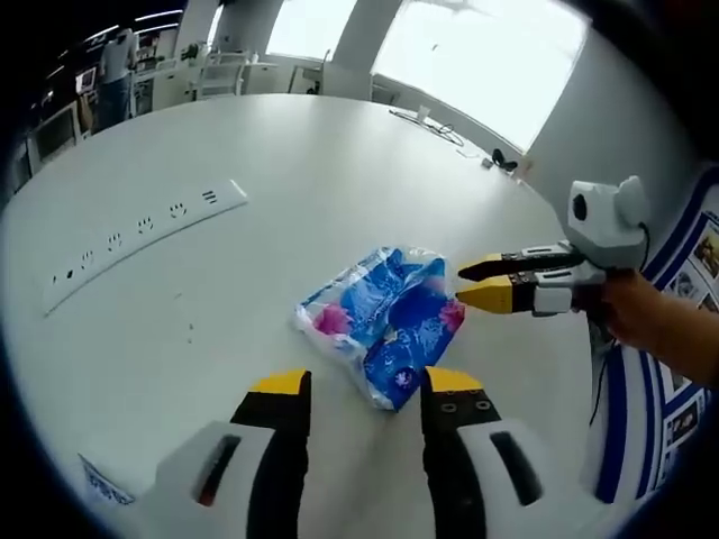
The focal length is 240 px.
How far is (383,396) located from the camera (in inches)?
5.39

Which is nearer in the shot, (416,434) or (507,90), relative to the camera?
(416,434)

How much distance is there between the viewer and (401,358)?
0.530 ft

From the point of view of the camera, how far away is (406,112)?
3.819 feet

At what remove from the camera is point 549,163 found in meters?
1.33

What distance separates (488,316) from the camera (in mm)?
245

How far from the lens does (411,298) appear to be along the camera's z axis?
0.20 meters

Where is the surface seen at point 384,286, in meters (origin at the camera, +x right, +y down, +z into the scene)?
(0.016, 0.017, 0.205)

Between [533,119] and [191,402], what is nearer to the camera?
[191,402]

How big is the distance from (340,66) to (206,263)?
1.30 meters

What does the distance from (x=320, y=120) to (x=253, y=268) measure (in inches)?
20.07

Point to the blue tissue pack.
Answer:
(387, 323)

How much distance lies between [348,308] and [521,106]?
2.21 meters

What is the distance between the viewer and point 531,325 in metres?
0.27

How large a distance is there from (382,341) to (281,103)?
733mm

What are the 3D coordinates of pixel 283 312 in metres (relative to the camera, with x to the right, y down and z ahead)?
(-0.062, 0.034, 0.170)

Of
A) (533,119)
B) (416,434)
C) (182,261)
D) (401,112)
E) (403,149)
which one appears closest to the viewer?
(416,434)

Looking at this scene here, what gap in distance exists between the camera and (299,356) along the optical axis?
0.500 ft
